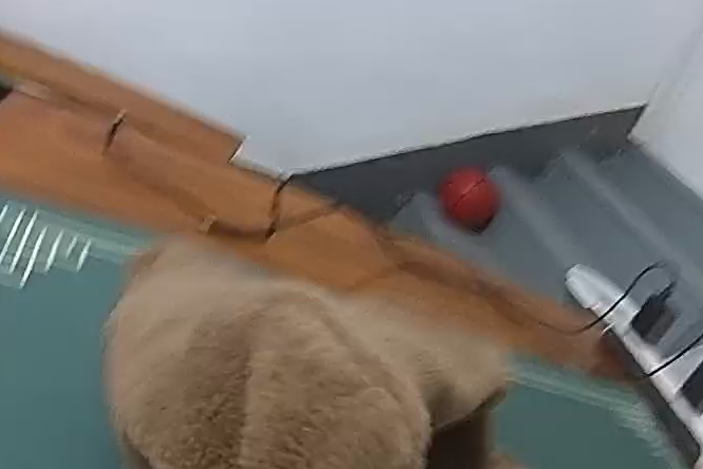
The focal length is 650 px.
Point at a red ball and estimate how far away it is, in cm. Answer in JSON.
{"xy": [471, 202], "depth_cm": 201.5}
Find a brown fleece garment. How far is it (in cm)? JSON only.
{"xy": [271, 407], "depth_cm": 10.1}
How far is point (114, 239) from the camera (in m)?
0.511
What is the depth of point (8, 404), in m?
0.338
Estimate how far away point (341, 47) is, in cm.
189.0
